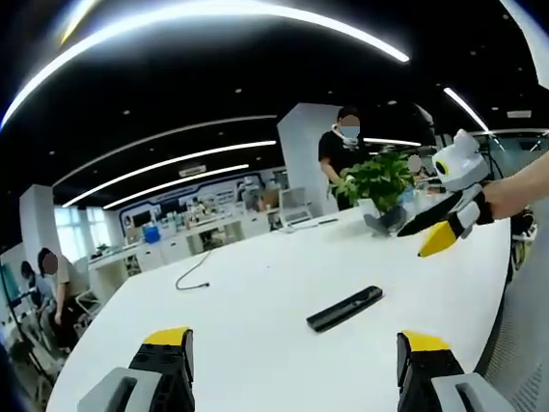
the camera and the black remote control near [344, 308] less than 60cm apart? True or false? True
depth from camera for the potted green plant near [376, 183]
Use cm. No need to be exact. 70cm
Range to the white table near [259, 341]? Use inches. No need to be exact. 11in
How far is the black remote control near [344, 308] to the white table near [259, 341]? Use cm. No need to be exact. 16cm
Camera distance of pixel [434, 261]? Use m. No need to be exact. 0.36m
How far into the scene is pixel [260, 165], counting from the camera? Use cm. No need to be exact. 587cm
